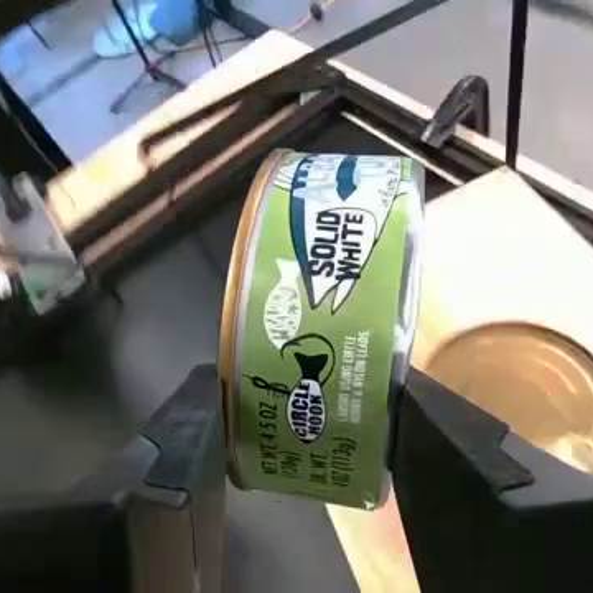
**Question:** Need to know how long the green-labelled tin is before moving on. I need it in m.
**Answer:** 0.066 m.

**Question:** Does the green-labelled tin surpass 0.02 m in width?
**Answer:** Yes.

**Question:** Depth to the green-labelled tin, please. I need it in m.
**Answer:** 0.091 m.

